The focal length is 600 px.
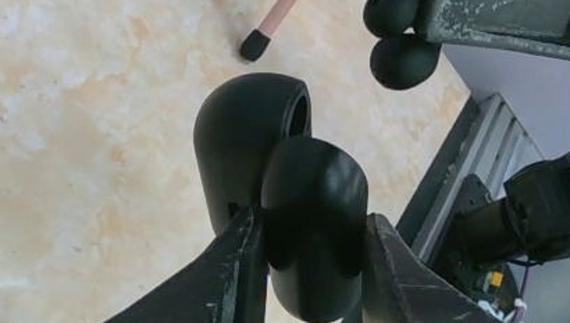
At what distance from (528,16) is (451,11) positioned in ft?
0.092

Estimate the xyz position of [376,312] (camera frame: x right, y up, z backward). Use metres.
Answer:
(0.016, -0.027, -0.107)

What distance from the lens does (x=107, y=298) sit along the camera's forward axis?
363 millimetres

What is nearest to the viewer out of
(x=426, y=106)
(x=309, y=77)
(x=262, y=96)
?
(x=262, y=96)

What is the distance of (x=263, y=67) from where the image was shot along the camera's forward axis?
54.4 centimetres

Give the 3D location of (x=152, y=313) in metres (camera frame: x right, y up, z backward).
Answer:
(-0.019, -0.021, -0.086)

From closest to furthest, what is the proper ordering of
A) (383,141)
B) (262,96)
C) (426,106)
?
1. (262,96)
2. (383,141)
3. (426,106)

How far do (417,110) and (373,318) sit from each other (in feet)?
2.024

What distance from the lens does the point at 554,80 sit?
32.50 inches

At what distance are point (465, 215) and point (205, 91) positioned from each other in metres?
0.322

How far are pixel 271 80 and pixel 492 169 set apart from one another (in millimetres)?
677

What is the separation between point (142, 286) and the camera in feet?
1.250

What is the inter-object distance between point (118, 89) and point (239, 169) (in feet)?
1.033

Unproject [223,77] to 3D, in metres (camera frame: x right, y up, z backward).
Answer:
(-0.051, 0.070, -0.505)

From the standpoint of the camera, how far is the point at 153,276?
388 millimetres

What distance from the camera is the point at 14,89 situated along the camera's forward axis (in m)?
0.376

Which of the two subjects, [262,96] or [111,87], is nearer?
[262,96]

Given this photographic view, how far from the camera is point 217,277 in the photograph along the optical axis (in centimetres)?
10.1

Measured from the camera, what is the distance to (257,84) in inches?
5.43

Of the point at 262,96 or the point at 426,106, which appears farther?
the point at 426,106

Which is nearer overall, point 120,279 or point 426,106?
point 120,279

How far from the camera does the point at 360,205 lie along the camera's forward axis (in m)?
0.129

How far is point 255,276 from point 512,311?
60.7 centimetres
